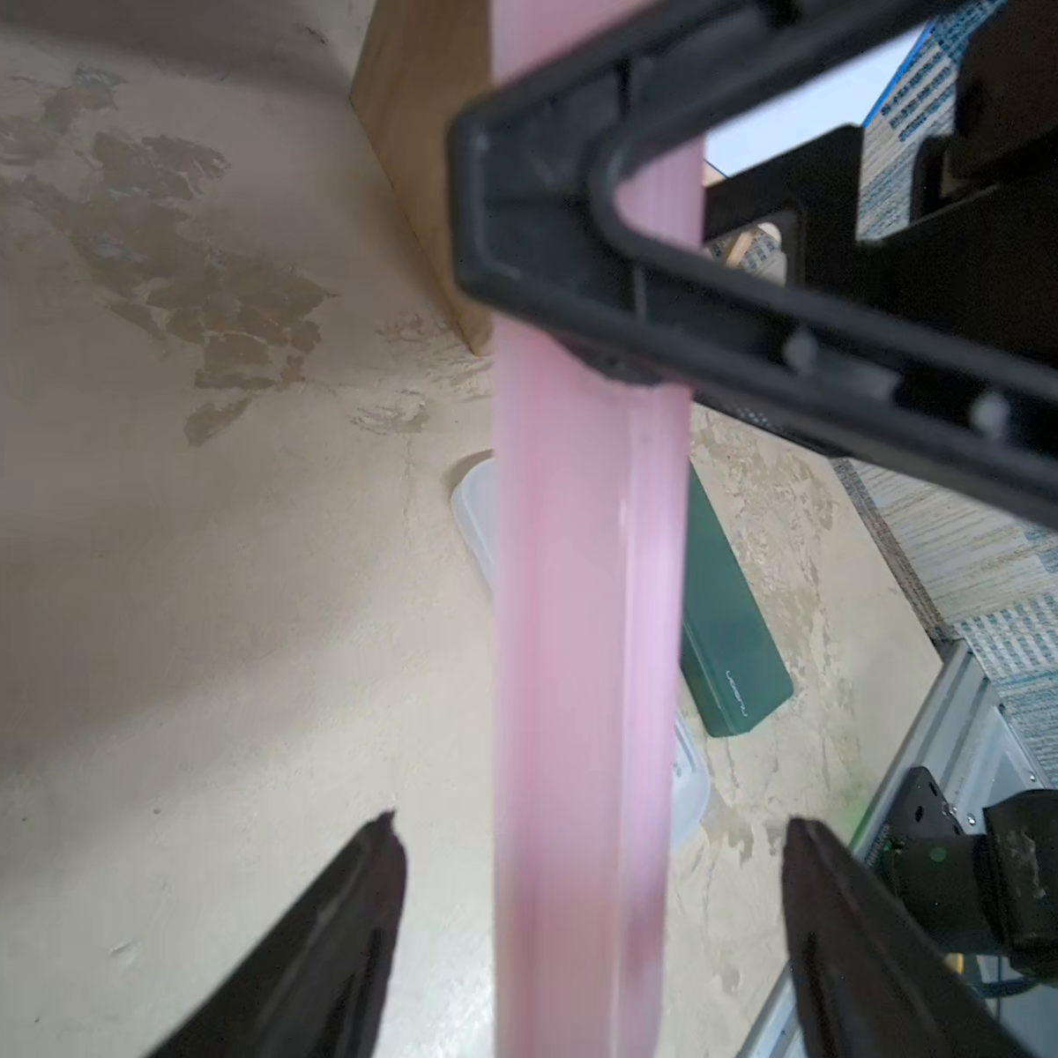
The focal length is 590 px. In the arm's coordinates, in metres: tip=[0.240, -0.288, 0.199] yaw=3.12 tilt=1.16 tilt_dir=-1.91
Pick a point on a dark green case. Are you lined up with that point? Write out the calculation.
Dark green case: at (729, 655)
Where the gripper would land, going straight down: (316, 899)
Gap right in the picture ≈ 0.215 m
Gap up in the picture ≈ 0.130 m
Picture right, in the arm's axes = (cos(yaw), sin(yaw)) = (cos(3.12), sin(3.12)) = (-1.000, 0.022)
Picture up, in the arm's axes = (-sin(yaw), cos(yaw)) = (-0.022, -1.000)
Move = gap right × picture right + gap up × picture up = 0.215 × (-1.000, 0.022) + 0.130 × (-0.022, -1.000) = (-0.218, -0.125) m
Target = tip + move = (0.240, -0.288) + (-0.218, -0.125) = (0.022, -0.413) m
Distance to move = √((-0.218)² + (-0.125)²) = 0.251 m
Lined up (within 0.02 m)? 0.251 ≥ 0.02, so no
